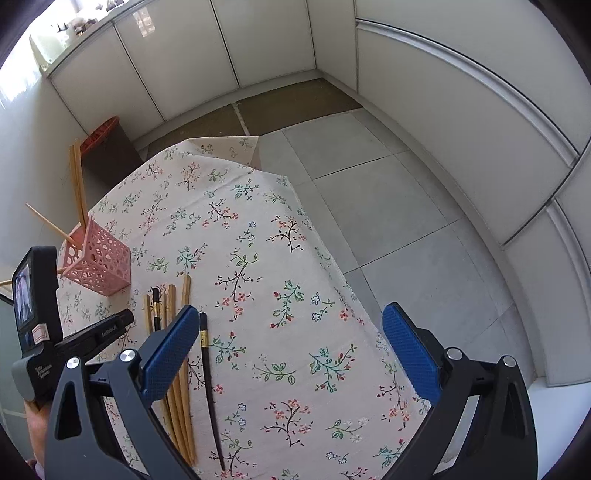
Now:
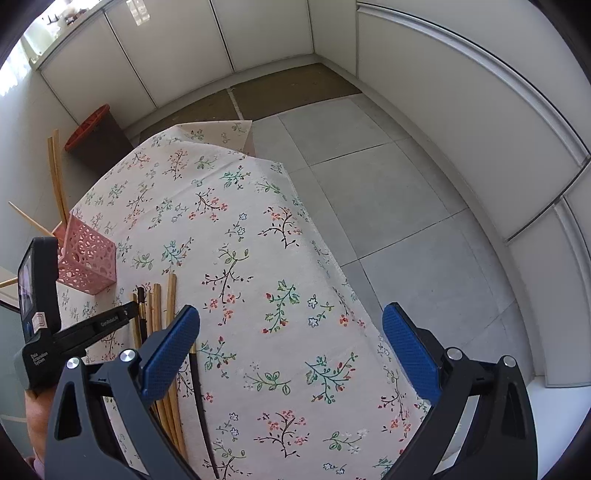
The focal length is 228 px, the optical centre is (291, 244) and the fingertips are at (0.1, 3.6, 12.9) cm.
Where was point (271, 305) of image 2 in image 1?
[278, 302]
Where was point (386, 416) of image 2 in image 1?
[385, 405]
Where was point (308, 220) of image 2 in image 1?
[311, 229]
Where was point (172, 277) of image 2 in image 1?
[187, 279]
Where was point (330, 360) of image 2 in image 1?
[332, 351]
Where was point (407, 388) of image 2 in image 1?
[405, 381]
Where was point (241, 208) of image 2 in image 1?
[250, 217]
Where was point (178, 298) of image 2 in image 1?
[192, 298]
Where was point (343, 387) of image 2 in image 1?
[344, 376]
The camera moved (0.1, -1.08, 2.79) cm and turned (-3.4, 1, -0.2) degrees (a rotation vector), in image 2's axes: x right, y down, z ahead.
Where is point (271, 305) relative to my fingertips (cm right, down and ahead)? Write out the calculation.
In image 1: (278, 302)
Lens distortion: small
With the camera's turn undone = (278, 302) rotated by (3.4, -1, 0.2) degrees = (274, 288)
Disparity in y = 288 − 305 = -17 px
Pixels from centre = 288 − 244 = 44 px
Depth = (focal length × move down − pixels from centre × move ahead) ÷ disparity = (228 × (-1.08) − 44 × 2.79) ÷ (-17) = (-246.24 − 122.76) ÷ (-17) = -369 ÷ (-17) = 21.7 cm
Right of the camera ≈ -2.0 cm
Down from the camera ≈ 6.0 cm
From the fingertips = (right, down, depth) − fingertips = (-2.0, 6.0, 21.7) − (0.1, 3.6, 12.9) = (-2.1, 2.4, 8.8) cm
Between the fingers? no
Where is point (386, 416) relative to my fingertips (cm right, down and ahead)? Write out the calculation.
In image 1: (385, 405)
Lens distortion: too large to triangulate
Depth by eye ≈ 15.3 cm
Right of the camera ≈ 8.8 cm
Down from the camera ≈ 16.0 cm
From the fingertips = (right, down, depth) − fingertips = (8.8, 16.0, 15.3) − (0.1, 3.6, 12.9) = (8.7, 12.4, 2.4) cm
Between the fingers? no
